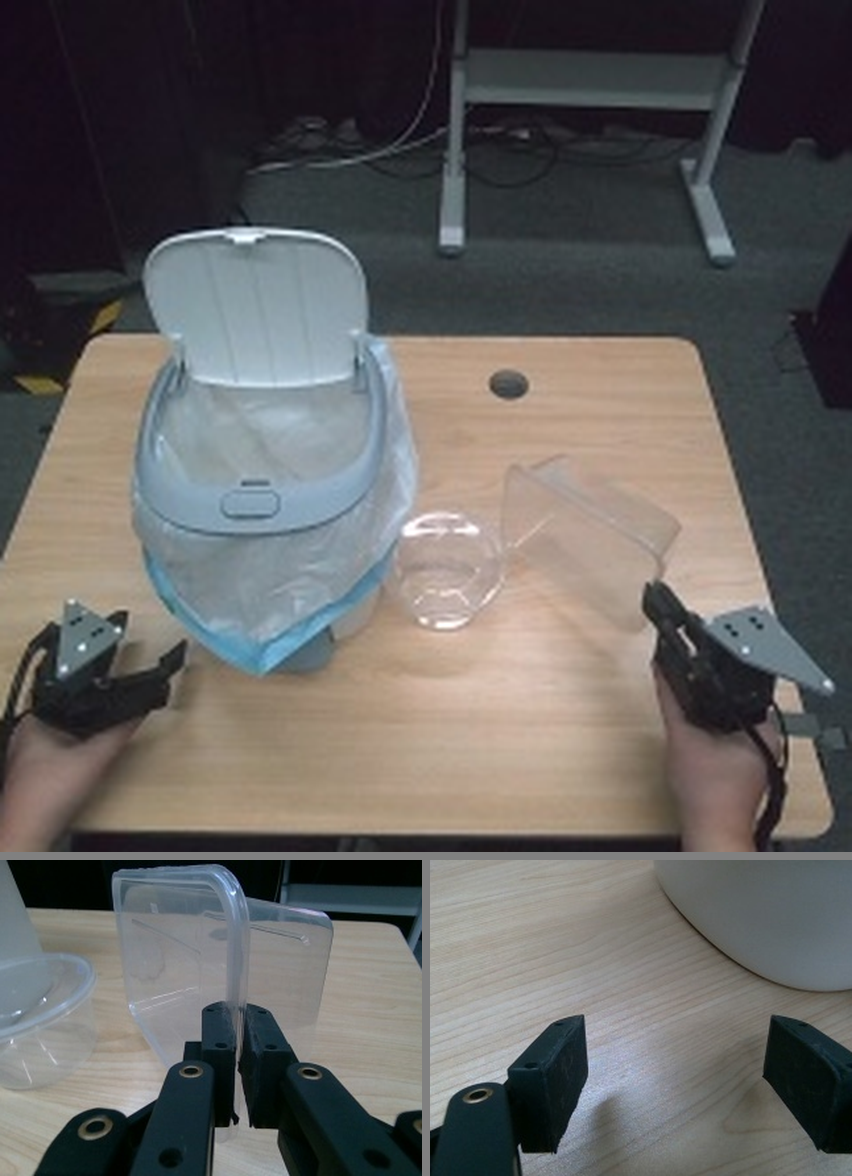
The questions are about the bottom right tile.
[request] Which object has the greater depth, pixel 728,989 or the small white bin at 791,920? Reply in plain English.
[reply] Depth comparison of pixel 728,989 and the small white bin at 791,920: the farther is pixel 728,989.
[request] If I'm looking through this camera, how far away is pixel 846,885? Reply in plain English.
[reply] Along the camera's viewing axis, pixel 846,885 is 3.7 inches out.
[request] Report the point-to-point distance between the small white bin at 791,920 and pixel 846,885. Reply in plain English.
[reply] The actual distance between the small white bin at 791,920 and pixel 846,885 is close to 0.9 inches.
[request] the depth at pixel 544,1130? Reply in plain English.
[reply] Pixel 544,1130 is at a depth of 2.8 inches.
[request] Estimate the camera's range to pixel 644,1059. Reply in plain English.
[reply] The distance between the lens and pixel 644,1059 is 5.0 inches.
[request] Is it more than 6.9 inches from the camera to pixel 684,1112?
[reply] Nope.
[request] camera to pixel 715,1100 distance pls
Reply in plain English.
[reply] The estimated depth of pixel 715,1100 from the camera is 4.5 inches.
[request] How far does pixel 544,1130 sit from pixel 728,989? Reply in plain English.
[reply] The straight-line distance between pixel 728,989 and pixel 544,1130 is 4.3 inches.
